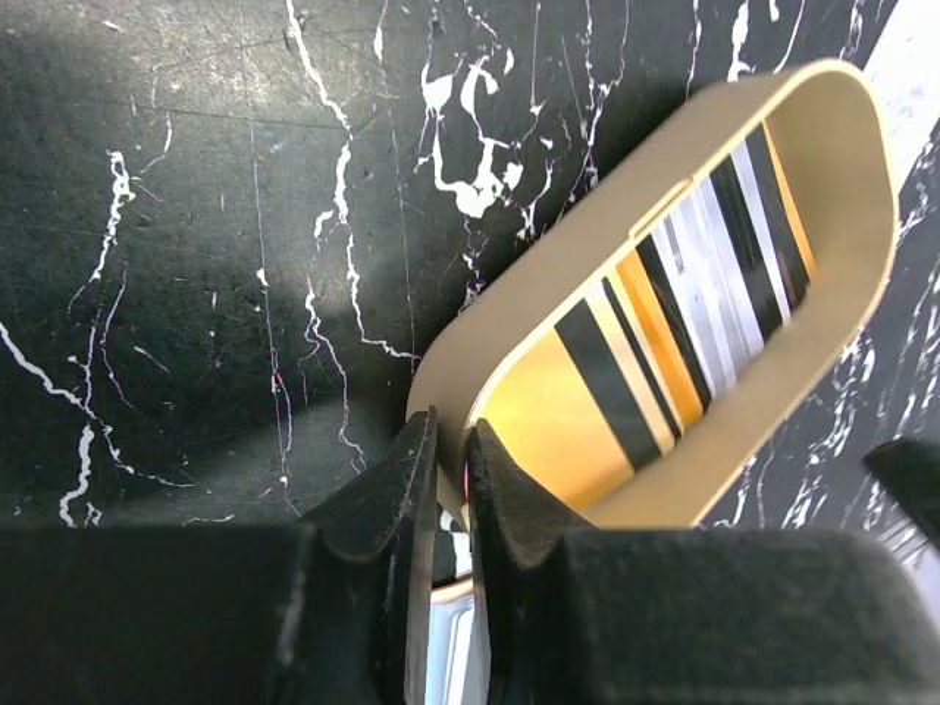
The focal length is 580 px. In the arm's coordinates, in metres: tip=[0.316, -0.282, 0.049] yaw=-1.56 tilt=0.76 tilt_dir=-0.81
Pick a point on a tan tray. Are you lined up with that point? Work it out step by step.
Tan tray: at (817, 109)
Spot straight below the gripper: (408, 397)
Offset right in the image ≈ 0.138 m
Offset up in the image ≈ 0.079 m
Image right, in the arm's axes = (cos(yaw), sin(yaw)) = (cos(-1.56), sin(-1.56)) = (0.011, -1.000)
Image up, in the arm's axes = (-sin(yaw), cos(yaw)) = (1.000, 0.011)
Move = offset right × image right + offset up × image up = 0.138 × (0.011, -1.000) + 0.079 × (1.000, 0.011) = (0.081, -0.137) m
New position = tip + move = (0.316, -0.282) + (0.081, -0.137) = (0.397, -0.419) m
Distance to move = √(0.081² + (-0.137)²) = 0.159 m
Lined up (within 0.02 m)? 0.159 ≥ 0.02, so no
